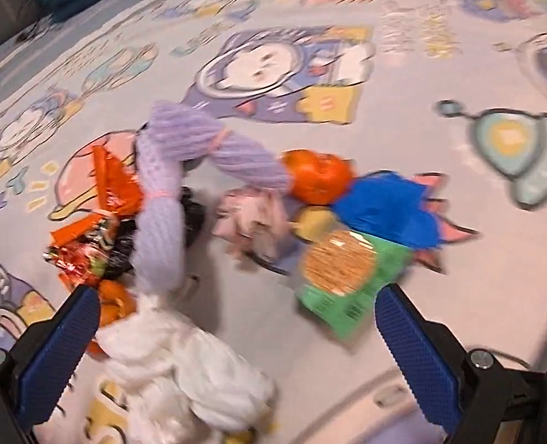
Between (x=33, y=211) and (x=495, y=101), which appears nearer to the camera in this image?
(x=495, y=101)

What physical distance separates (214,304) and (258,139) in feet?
0.633

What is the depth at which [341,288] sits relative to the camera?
8.35 inches

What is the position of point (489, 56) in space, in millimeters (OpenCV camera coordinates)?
(317, -223, 373)

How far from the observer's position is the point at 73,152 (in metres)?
0.440

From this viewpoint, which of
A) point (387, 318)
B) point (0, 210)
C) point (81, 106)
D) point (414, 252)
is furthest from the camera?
point (81, 106)

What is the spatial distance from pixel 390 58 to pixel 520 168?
0.234 m

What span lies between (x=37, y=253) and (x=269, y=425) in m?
0.319

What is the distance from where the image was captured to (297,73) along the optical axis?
1.423 ft

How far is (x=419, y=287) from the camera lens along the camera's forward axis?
23.8 centimetres

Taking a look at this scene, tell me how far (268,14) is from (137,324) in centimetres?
60.2

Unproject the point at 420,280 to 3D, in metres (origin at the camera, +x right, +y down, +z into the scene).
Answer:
(0.112, 0.046, 0.241)

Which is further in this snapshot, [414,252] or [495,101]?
[495,101]

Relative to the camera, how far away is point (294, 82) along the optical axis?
424 mm

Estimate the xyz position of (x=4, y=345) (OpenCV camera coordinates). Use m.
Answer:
(-0.285, 0.146, 0.267)

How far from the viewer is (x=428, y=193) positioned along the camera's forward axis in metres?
0.282

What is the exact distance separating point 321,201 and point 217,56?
1.198ft

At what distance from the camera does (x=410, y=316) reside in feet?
0.340

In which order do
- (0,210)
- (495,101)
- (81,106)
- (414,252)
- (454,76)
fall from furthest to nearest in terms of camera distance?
1. (81,106)
2. (0,210)
3. (454,76)
4. (495,101)
5. (414,252)

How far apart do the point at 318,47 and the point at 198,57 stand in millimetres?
212

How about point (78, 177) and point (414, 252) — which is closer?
point (414, 252)

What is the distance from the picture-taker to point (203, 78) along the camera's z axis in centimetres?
48.2

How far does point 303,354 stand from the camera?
229mm
